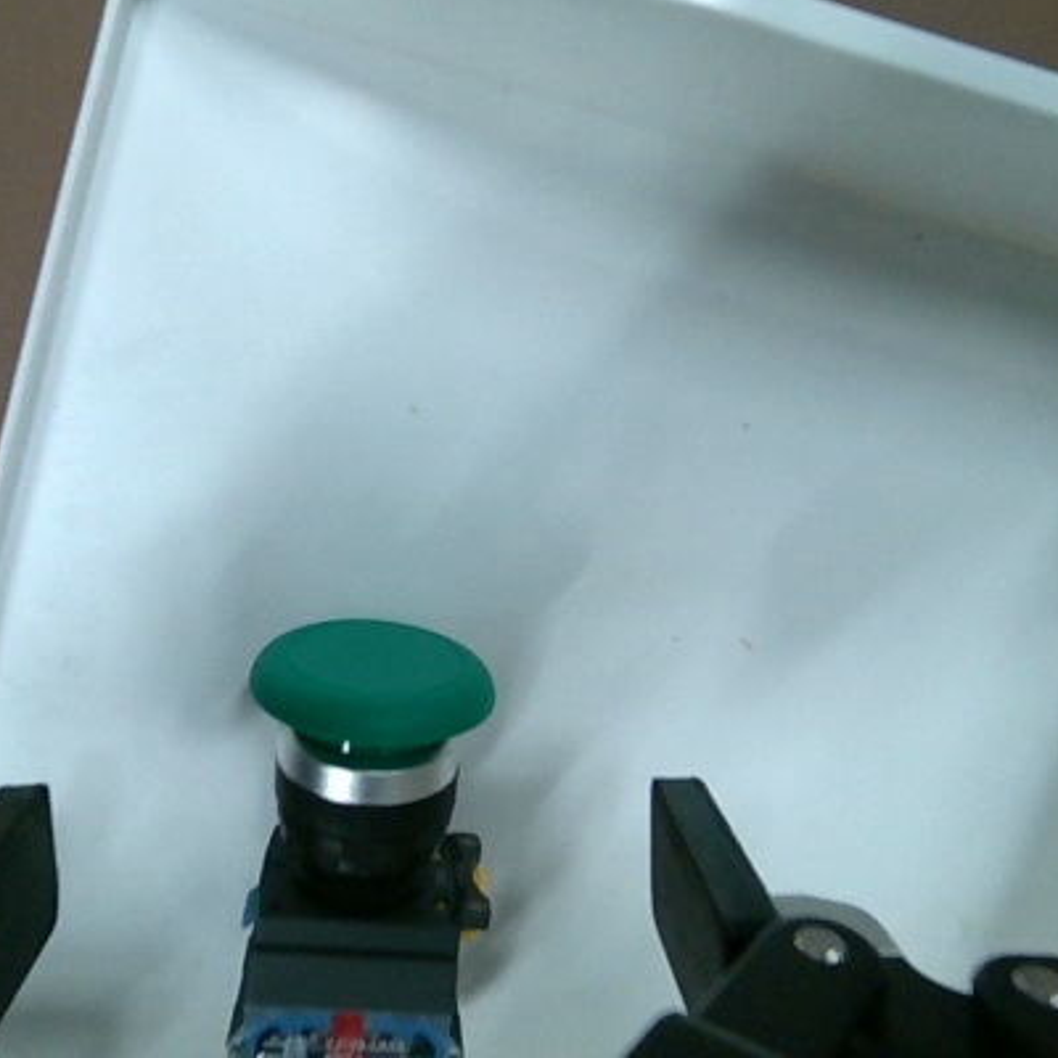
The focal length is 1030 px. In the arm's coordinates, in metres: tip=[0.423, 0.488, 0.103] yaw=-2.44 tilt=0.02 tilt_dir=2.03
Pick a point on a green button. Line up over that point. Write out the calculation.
Green button: pixel (368, 808)
Where the gripper would land: (360, 727)
Error right in the picture ≈ 0.001 m
Error up in the picture ≈ -0.017 m
Picture right, in the arm's axes = (cos(yaw), sin(yaw)) = (cos(-2.44), sin(-2.44)) = (-0.764, -0.645)
Picture up, in the arm's axes = (-sin(yaw), cos(yaw)) = (0.645, -0.764)
Move = error right × picture right + error up × picture up = 0.001 × (-0.764, -0.645) + (-0.017) × (0.645, -0.764) = (-0.012, 0.012) m
New position = tip + move = (0.423, 0.488) + (-0.012, 0.012) = (0.411, 0.500) m
Distance to move = √((-0.012)² + 0.012²) = 0.017 m
Lined up already (within 0.02 m)? 0.017 < 0.02, so yes
